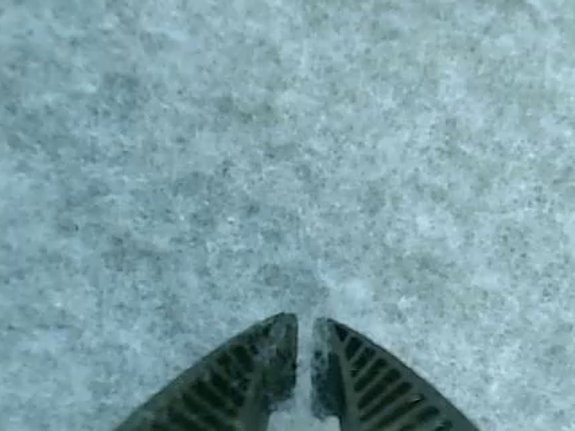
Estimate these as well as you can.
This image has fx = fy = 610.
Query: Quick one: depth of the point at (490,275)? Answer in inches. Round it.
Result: The camera is 5 inches from the point at (490,275).
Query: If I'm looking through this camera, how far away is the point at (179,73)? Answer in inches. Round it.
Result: Estimated at 6 inches.
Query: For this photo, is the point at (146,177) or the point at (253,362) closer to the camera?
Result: The point at (253,362) is closer to the camera.
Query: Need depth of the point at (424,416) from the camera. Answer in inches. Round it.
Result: 4 inches, roughly.
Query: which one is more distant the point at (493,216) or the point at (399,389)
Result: That would be the point at (493,216).
